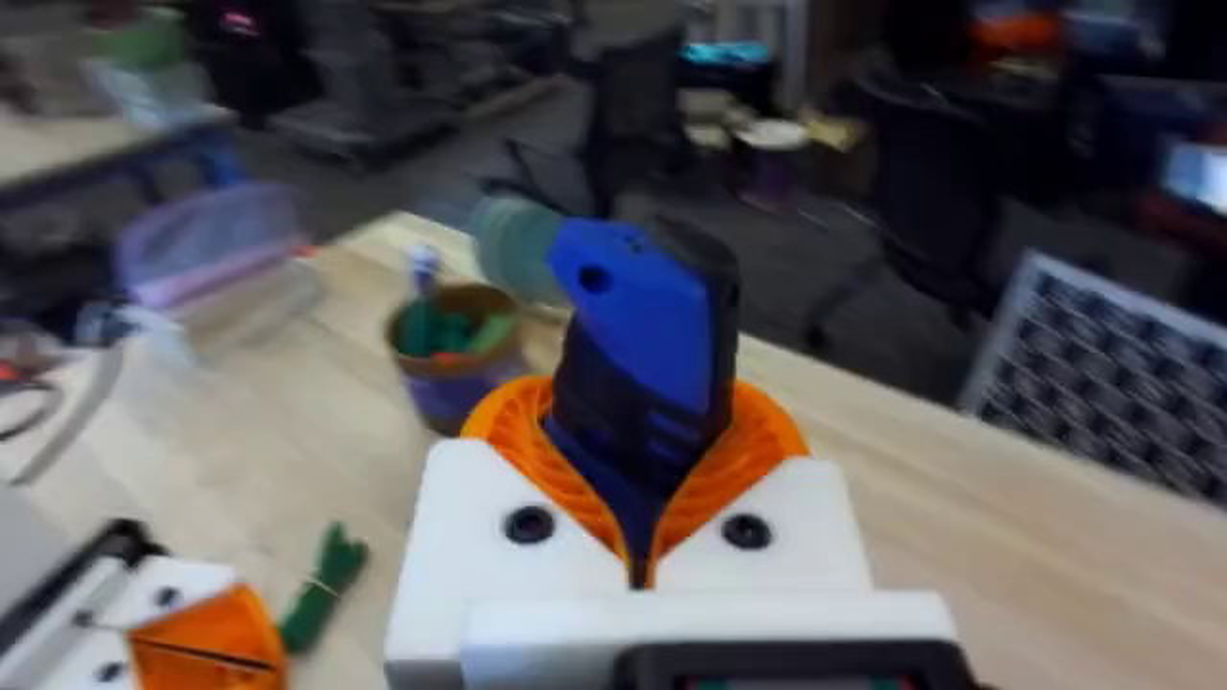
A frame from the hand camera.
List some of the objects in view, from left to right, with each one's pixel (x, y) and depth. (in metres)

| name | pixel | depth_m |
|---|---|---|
| black office chair | [635, 133] | 1.881 |
| black office chair | [936, 190] | 1.630 |

